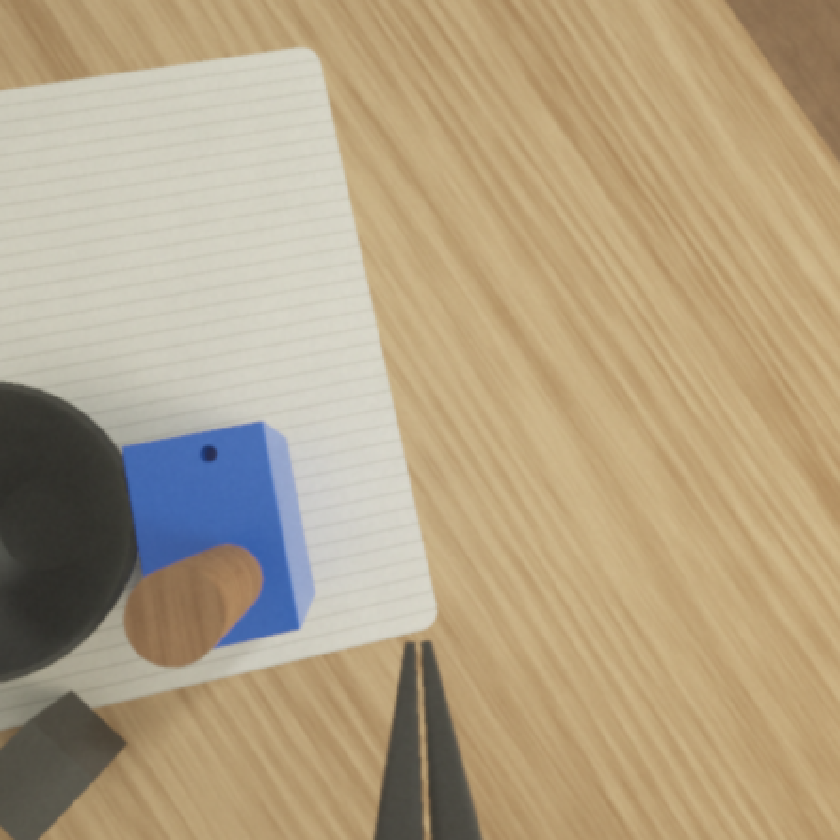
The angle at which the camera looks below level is 81°.
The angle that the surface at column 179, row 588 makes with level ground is 0°.
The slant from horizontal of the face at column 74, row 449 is 49°.
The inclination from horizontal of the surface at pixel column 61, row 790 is 0°.
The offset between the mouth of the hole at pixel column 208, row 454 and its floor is 0.008 metres.
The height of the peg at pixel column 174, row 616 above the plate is 0.062 metres.
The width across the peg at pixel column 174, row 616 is 0.025 metres.
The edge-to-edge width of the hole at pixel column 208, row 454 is 0.006 metres.
